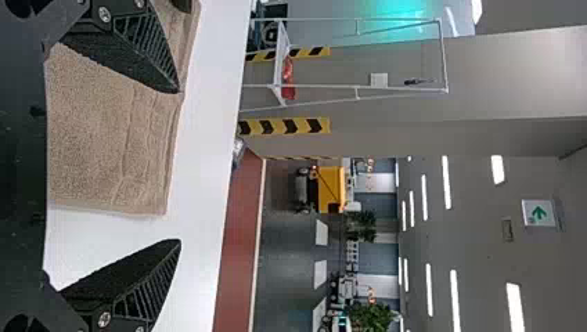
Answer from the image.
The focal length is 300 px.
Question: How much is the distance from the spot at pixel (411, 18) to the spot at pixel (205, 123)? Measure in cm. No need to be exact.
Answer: 206 centimetres

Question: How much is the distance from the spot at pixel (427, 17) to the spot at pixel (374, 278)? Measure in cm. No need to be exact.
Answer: 1308 centimetres

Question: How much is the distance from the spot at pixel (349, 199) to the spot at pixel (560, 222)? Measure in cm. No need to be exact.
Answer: 675 centimetres

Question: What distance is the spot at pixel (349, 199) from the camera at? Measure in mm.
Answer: 9260 millimetres

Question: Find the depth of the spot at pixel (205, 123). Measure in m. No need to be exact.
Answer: 0.49 metres

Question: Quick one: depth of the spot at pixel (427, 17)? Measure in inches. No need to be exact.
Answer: 91 inches

